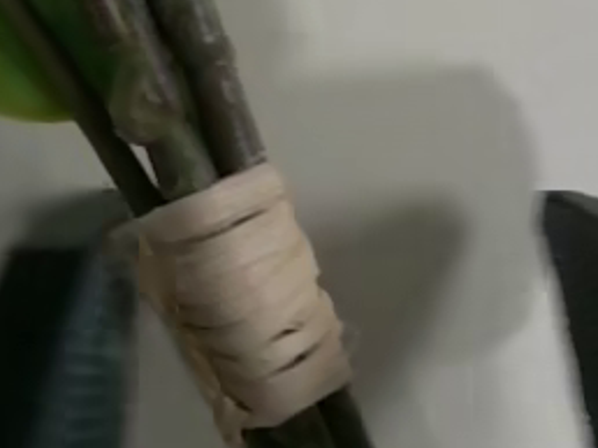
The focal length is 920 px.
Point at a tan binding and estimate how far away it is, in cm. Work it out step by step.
Location: (242, 293)
Edges: (191, 196), (299, 412)
Size in the image = √((299 − 191)² + (412 − 196)²) = 241 px
True size ≈ 2.3 cm
Depth = focal length × true size ÷ size in the image = 920 × 2.3 ÷ 241 = 8.8 cm
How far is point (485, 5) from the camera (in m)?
0.116
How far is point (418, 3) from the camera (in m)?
0.115
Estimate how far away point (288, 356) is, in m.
0.088
